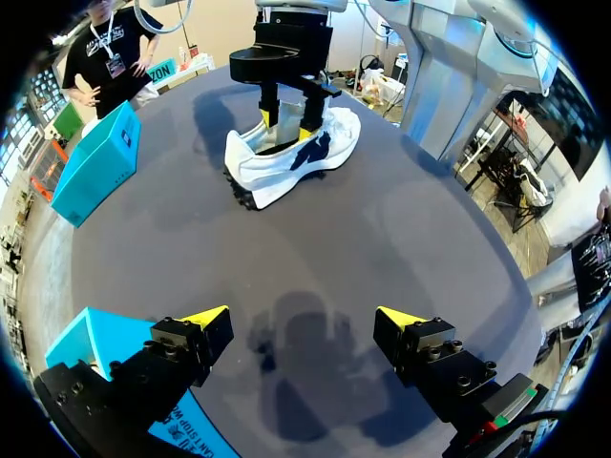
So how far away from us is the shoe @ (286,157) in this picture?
around 272 mm
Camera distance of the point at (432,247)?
around 286 mm
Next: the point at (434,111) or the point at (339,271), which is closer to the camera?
the point at (339,271)
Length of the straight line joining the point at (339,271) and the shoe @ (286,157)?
around 176 mm
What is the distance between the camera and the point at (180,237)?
around 300 mm
